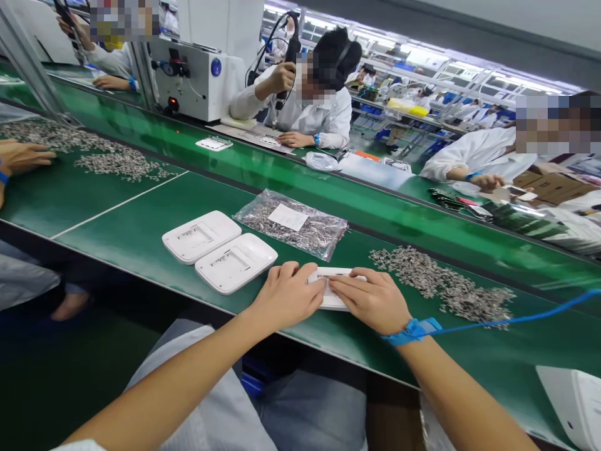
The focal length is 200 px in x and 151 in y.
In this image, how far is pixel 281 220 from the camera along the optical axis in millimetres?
452

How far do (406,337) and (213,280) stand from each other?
303 millimetres

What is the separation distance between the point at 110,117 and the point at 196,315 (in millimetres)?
1534

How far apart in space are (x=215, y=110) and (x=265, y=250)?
83.7 cm

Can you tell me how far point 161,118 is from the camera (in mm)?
760

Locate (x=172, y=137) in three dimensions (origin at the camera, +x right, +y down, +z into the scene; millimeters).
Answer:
(-589, -536, 842)

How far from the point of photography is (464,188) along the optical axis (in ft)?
3.771

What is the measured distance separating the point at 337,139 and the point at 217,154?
2.000 ft

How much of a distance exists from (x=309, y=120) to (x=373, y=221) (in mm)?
903

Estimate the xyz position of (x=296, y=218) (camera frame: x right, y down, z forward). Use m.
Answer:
(-0.011, -0.021, 0.469)

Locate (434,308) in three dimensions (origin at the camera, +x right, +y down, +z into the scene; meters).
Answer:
(0.274, 0.229, 0.447)

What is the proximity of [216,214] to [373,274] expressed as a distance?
315 mm

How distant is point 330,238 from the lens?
1.549 ft

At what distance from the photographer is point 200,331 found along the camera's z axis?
1.277 feet

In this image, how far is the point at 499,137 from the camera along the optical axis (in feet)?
3.371

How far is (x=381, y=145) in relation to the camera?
4078mm

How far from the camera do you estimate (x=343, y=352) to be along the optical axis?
32.6 cm

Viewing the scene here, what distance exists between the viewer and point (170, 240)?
334 millimetres
